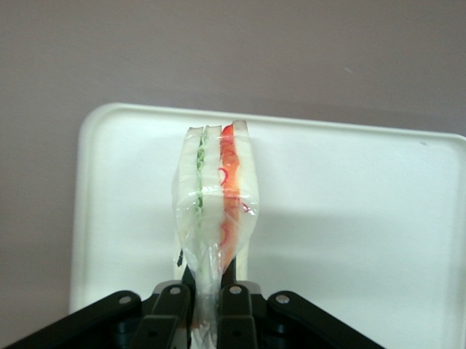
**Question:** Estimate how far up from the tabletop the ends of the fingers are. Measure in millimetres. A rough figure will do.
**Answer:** The drop is 107 mm.

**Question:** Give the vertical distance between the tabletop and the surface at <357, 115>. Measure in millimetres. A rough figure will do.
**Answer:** Its height is 0 mm.

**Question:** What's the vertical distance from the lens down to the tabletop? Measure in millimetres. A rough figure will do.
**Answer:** It's 269 mm up.

